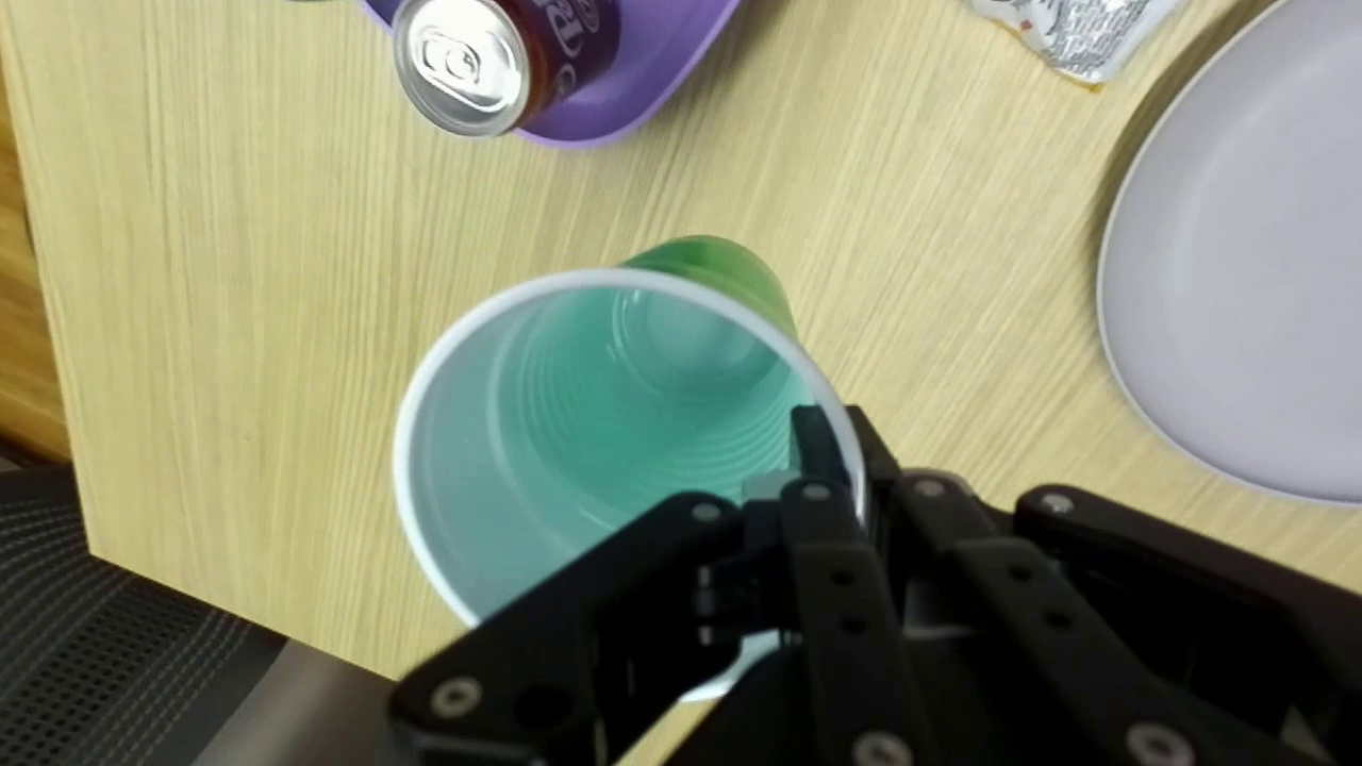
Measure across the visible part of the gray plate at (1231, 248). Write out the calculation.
Physical size ~ 20.2 cm
Edges: (1229, 45), (1229, 475)
Apparent size = 475 - 45 = 430 px
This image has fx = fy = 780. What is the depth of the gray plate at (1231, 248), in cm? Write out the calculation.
Depth = focal length * physical size / apparent size = 780 * 20.2 / 430 = 36.6 cm
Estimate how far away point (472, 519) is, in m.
0.173
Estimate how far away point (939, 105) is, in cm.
34.9
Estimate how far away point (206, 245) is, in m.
0.494
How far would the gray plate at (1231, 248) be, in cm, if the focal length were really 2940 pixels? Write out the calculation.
Depth = focal length * physical size / apparent size = 2940 * 20.2 / 430 = 138.1 cm
